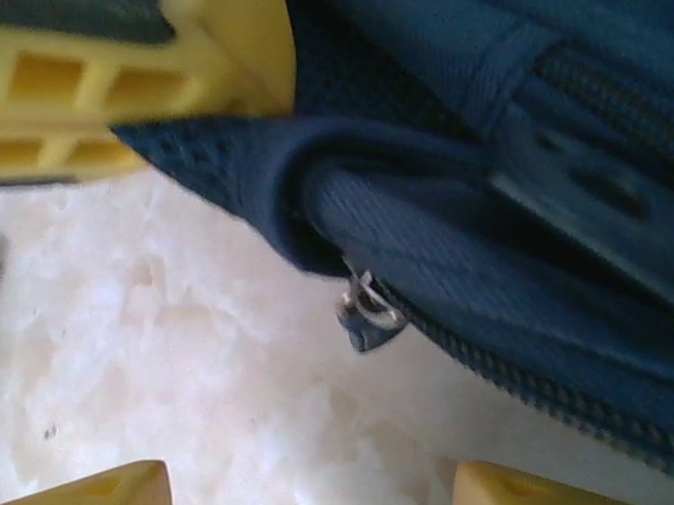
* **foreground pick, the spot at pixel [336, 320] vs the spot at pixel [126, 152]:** spot at pixel [126, 152]
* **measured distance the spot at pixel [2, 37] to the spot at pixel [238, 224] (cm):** 15.7
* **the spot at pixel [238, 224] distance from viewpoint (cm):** 20.3
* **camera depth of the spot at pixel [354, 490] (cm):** 15.0
